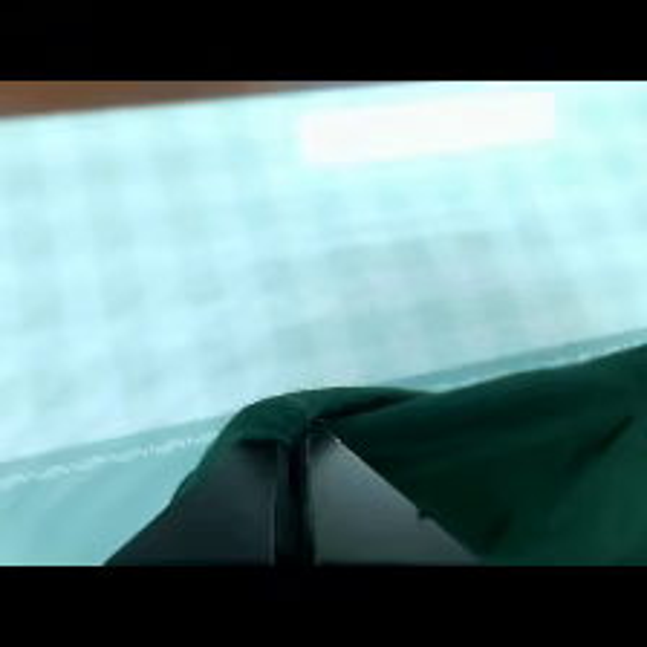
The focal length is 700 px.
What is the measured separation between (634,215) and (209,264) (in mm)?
508

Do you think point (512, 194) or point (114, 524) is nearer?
point (114, 524)

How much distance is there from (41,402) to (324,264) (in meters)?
0.308

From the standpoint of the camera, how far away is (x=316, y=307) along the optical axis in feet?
2.315

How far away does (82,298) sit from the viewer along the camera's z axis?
2.182 feet

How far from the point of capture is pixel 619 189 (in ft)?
2.736

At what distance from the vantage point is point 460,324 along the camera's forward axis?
2.390ft

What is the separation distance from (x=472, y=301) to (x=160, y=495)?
1.235 ft

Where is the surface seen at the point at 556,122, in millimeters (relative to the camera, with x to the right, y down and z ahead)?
(312, -261, 852)

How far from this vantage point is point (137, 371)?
2.127ft

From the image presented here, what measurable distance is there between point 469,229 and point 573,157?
0.183 m

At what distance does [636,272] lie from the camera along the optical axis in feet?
2.604

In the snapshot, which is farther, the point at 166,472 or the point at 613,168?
the point at 613,168

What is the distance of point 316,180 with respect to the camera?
30.01 inches

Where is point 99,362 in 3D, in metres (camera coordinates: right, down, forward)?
(-0.188, 0.026, 0.645)

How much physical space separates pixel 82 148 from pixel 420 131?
0.381 meters

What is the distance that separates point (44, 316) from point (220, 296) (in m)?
0.167

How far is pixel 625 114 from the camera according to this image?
34.52 inches

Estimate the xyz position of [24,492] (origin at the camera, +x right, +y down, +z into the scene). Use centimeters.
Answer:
(-23.7, 13.5, 59.2)

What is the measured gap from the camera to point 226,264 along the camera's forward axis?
0.706m

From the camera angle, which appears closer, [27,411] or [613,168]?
[27,411]
